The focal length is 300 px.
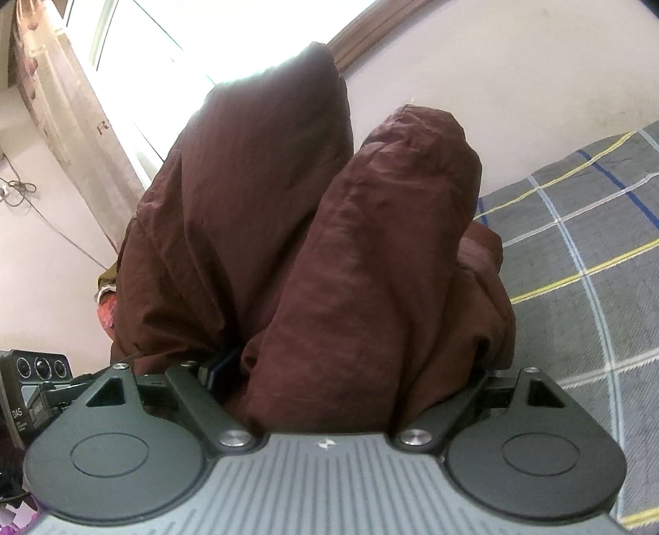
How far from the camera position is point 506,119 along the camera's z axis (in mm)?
444

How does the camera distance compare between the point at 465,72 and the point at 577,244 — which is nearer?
the point at 577,244

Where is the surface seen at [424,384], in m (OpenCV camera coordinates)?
(0.025, 0.027, 0.072)

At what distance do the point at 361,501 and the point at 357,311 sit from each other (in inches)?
1.67

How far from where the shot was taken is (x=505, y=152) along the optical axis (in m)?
0.478

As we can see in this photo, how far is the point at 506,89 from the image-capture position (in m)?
0.408

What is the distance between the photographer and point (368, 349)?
70 millimetres

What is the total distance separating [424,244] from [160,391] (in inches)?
3.30

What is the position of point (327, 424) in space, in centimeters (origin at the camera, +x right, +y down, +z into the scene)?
(0.0, 3.4, 6.7)

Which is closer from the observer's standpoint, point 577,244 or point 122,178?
point 577,244

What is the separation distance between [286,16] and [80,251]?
1.539 meters

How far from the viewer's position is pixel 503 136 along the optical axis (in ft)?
1.523

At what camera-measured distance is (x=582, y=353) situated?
0.491ft

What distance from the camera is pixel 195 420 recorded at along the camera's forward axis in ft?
0.201

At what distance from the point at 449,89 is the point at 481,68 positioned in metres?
0.078

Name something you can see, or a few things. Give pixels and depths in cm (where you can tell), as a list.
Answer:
- checked bed cover [585, 255]: 20.1 cm
- curtain [74, 124]

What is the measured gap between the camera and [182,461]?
4.6cm
